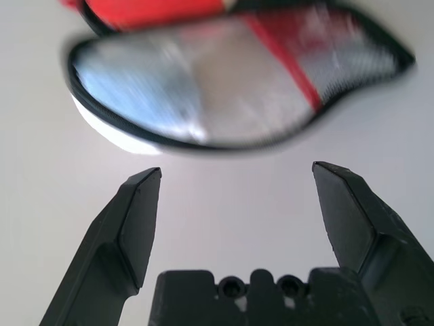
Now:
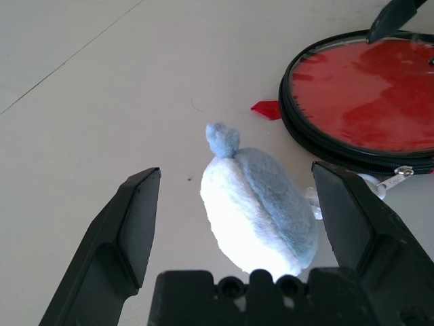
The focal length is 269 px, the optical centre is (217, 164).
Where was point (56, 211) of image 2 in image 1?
[2, 93]
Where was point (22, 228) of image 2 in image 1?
out of view
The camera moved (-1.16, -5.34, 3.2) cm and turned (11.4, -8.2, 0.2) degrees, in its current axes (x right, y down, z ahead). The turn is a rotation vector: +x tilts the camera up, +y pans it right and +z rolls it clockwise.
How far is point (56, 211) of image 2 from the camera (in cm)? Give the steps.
In image 1: (2, 93)
Lens distortion: small
Corrected for the turn = (2, 93) rotated by (-11.4, 8.2, -0.2) degrees = (64, 153)
Disparity in y = 153 − 211 = -58 px
Pixels from centre = 153 − 164 = -11 px
Depth = (focal length × move down − pixels from centre × move ahead) ÷ disparity = (269 × (-5.34) − (-11) × 3.2) ÷ (-58) = (-1436.46 − (-35.2)) ÷ (-58) = -1401.26 ÷ (-58) = 24.2 cm
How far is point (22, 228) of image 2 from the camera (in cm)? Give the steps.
In image 1: out of view, so can't triangulate
Depth ≈ 22.9 cm
